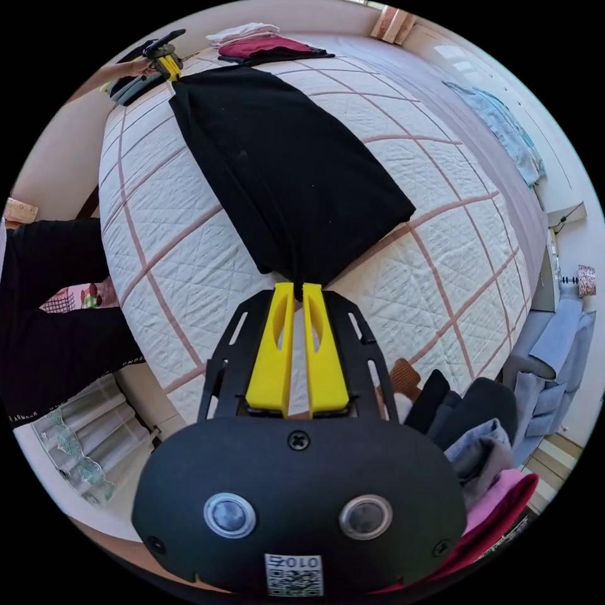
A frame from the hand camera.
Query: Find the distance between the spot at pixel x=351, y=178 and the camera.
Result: The camera is 219 millimetres from the spot at pixel x=351, y=178.
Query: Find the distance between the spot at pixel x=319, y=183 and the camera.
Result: The camera is 217 millimetres from the spot at pixel x=319, y=183.
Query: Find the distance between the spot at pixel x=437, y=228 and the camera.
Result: The camera is 263 millimetres from the spot at pixel x=437, y=228.
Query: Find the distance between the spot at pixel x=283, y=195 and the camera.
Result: The camera is 220 millimetres from the spot at pixel x=283, y=195.
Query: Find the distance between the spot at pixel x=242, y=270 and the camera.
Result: The camera is 245 millimetres from the spot at pixel x=242, y=270.
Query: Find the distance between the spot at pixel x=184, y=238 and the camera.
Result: The camera is 235 millimetres from the spot at pixel x=184, y=238.
